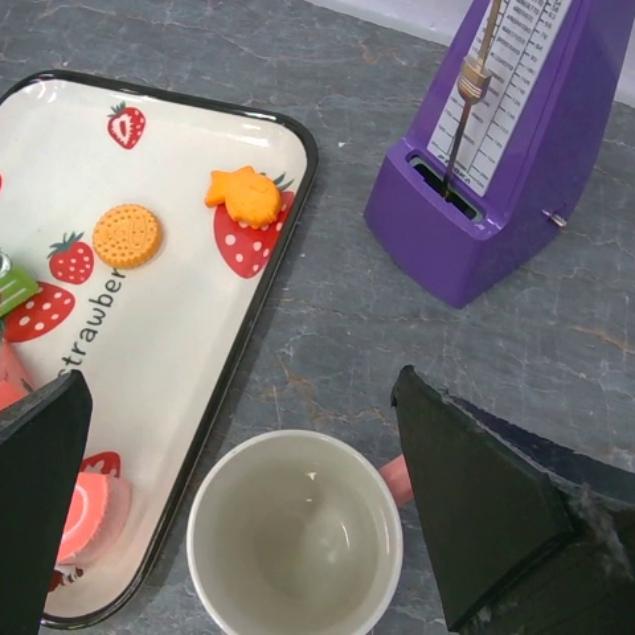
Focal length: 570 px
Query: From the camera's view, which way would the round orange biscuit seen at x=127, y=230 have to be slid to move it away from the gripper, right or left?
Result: left
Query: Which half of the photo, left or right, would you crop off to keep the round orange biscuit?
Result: right
